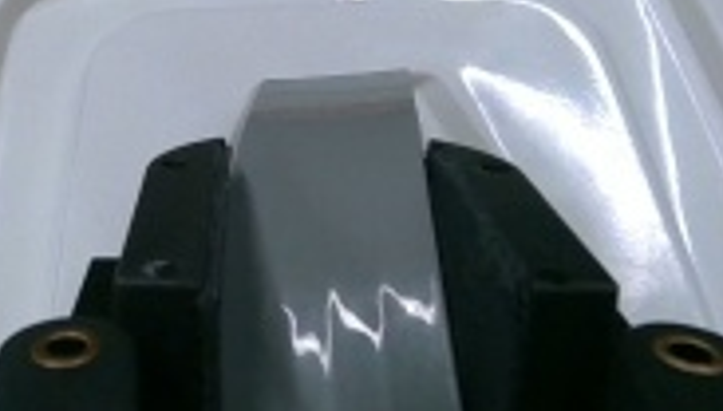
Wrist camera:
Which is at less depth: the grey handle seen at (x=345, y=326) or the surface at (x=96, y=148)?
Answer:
the grey handle seen at (x=345, y=326)
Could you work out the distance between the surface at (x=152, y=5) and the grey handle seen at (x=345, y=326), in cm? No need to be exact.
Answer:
11 cm
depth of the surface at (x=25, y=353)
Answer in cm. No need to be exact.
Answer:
6 cm
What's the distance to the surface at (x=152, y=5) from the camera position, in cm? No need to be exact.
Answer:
16 cm
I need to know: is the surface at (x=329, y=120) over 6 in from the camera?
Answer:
nope
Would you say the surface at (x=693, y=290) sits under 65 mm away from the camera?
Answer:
nope
